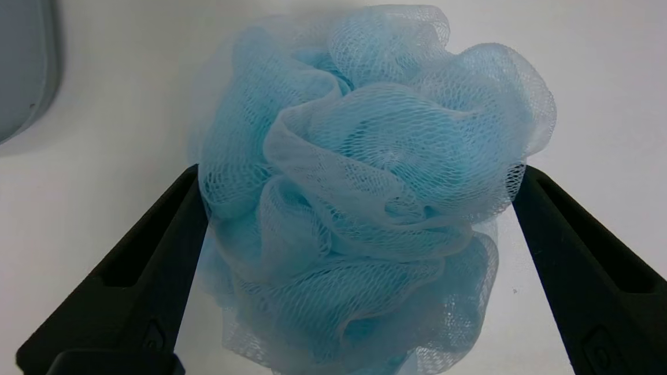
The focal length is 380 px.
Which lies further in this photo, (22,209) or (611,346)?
(22,209)

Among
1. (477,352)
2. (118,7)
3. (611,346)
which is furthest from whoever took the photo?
(477,352)

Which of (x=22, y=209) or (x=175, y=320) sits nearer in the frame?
(x=175, y=320)

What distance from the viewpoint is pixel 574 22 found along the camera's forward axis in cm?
19.9

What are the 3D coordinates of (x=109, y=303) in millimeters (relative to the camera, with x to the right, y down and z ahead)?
(-41, 21, 67)

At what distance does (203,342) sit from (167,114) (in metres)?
0.129

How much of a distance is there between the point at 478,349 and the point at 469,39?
173 millimetres

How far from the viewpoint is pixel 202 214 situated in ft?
0.348

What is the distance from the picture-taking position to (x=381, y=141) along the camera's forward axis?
0.090m

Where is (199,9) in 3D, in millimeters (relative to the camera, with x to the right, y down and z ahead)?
(-70, -92, 193)

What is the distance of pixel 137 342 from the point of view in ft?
0.220

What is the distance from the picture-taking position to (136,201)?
0.202m

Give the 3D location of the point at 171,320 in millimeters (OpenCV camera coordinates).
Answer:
(-36, 30, 83)

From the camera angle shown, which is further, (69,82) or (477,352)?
(477,352)

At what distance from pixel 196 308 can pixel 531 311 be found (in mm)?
191

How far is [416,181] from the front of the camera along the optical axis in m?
0.091

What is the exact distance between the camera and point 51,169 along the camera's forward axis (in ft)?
0.653

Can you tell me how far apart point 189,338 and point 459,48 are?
219mm

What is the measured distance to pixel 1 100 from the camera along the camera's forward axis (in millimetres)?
192

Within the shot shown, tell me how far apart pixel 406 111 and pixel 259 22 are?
0.136 m

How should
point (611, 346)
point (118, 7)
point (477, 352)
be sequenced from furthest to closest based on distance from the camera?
point (477, 352), point (118, 7), point (611, 346)

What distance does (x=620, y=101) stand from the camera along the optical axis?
204mm

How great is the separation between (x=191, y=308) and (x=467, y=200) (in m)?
0.175
